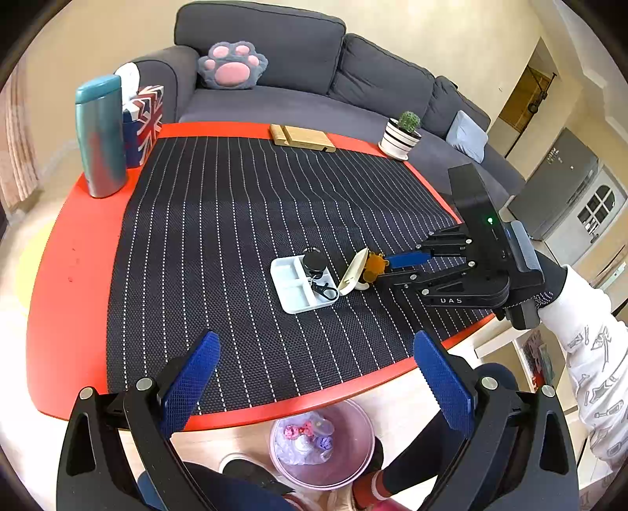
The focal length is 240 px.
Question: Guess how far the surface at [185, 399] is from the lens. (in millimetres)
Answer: The camera is 71 mm from the surface at [185, 399].

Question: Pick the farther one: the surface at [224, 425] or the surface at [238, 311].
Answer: Probably the surface at [238, 311].

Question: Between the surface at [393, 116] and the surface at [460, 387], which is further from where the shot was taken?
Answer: The surface at [393, 116] is deeper.

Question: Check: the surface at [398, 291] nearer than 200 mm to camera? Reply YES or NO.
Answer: NO

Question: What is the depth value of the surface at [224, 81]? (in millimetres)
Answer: Around 671 mm.

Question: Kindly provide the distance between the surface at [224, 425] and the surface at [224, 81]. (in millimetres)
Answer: approx 1019 mm

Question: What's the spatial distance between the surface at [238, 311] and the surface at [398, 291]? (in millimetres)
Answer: Roughly 185 mm.

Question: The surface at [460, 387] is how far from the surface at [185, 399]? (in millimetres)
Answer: Looks like 100 mm.

